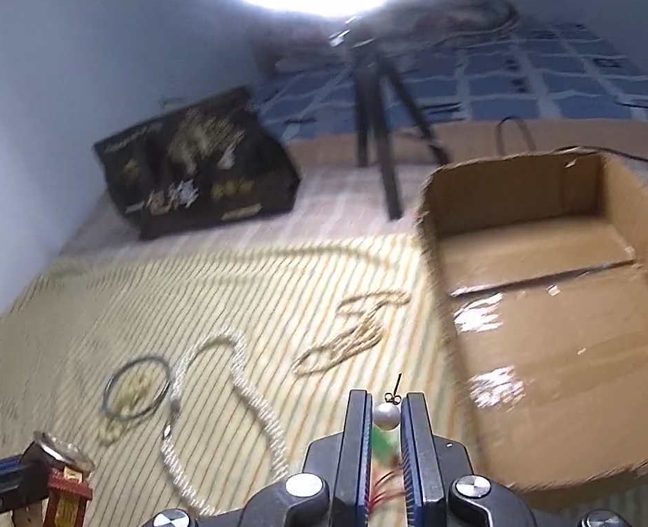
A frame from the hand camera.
How far does the camera sit from point <186, 190> (inches)? Answer in a sentence. -> From where the picture was taken, point <186, 190> is about 19.2 inches away.
Figure out whether point <128, 276> or point <293, 466> is nearer the camera. Answer in a sentence. -> Of point <293, 466> and point <128, 276>, the lower depth value goes to point <293, 466>.
I want to know how far point <594, 17> is from the camera. In inches, please. Answer in a sentence. -> The camera depth at point <594, 17> is 45.3 inches.
Estimate the distance that separates point <594, 17> and point <444, 398>. In inches, please. Answer in a sentence. -> The Euclidean distance from point <594, 17> to point <444, 398> measures 64.0 inches.
Point <444, 398> — depth (inches)? Answer in a sentence. -> The distance from the camera to point <444, 398> is 9.6 inches.
Which is at a greater distance from the camera, point <365, 375> or point <278, 177>? Answer in a sentence. -> Depth comparison of point <365, 375> and point <278, 177>: the farther is point <278, 177>.
need distance point <186, 190> to point <278, 177>
In inches, please. Answer in a sentence. -> The direct distance between point <186, 190> and point <278, 177> works out to 4.6 inches.
Find the real distance, not the image one, between point <293, 466> and point <128, 276>. In inches, please. Tell me briefly. -> Straight-line distance, point <293, 466> to point <128, 276>: 12.9 inches.
